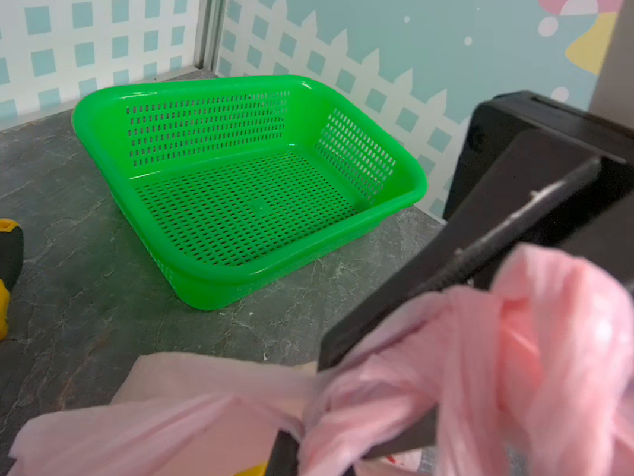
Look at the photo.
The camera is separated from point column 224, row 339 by 38.6 cm.
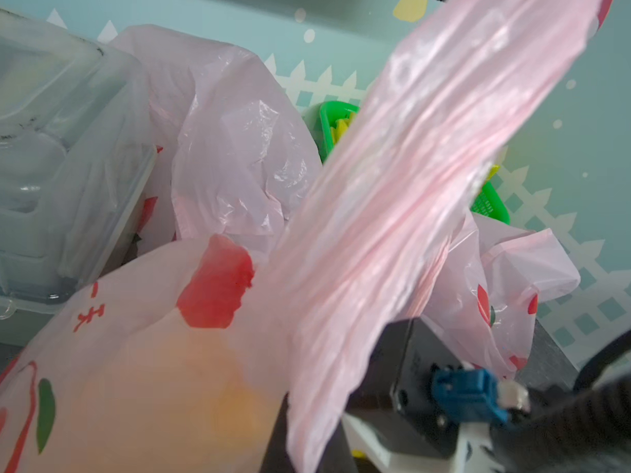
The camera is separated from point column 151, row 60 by 38.0 cm.
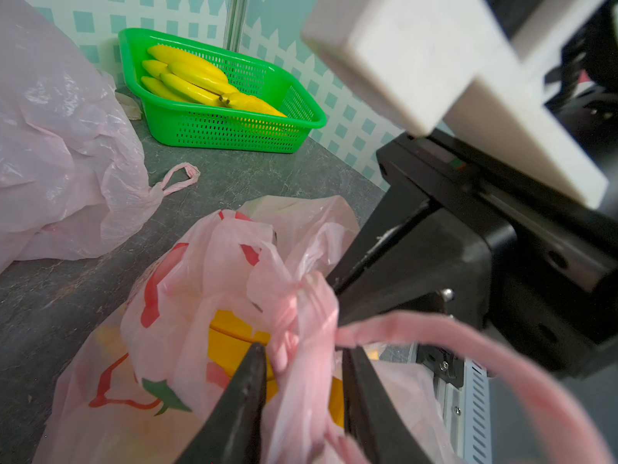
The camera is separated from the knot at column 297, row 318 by 8.9 cm.
